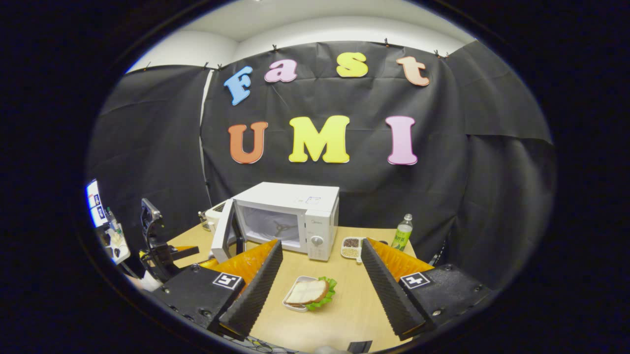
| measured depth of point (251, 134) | 959 mm |
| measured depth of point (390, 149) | 772 mm |
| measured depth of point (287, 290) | 383 mm |
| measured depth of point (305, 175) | 942 mm |
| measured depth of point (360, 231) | 744 mm |
